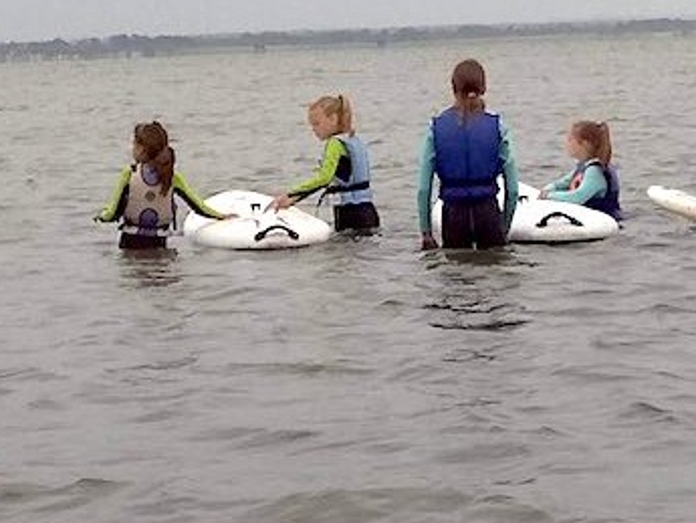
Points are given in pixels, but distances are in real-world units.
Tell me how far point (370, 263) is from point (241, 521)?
8.48m

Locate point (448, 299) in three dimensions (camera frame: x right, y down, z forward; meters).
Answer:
(0.73, 0.28, 13.95)

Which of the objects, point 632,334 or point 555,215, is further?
point 555,215

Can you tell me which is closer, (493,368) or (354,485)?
(354,485)

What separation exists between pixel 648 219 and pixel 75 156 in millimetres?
21288

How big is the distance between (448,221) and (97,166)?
61.2 feet

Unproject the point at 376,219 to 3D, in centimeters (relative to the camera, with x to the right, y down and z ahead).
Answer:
(27, -40, 1807)

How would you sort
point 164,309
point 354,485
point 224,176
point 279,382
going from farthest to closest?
point 224,176 → point 164,309 → point 279,382 → point 354,485

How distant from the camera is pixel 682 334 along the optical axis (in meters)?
12.3

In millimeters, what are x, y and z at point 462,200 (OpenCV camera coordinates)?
(981, -518, 16415)

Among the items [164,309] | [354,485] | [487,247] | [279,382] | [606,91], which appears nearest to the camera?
[354,485]

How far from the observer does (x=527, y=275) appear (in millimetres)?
15232

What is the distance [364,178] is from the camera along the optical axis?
17.8 metres

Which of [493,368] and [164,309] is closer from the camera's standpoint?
[493,368]

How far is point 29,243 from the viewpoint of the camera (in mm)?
19724

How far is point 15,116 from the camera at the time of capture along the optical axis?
7147cm

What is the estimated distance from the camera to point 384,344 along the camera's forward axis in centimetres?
1212

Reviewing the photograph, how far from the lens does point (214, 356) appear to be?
39.1 ft

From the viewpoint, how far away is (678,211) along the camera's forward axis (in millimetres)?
19357

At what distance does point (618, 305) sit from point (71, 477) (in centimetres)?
591

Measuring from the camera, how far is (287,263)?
53.8ft

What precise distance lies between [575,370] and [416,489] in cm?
303

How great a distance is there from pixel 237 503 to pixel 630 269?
26.5 ft
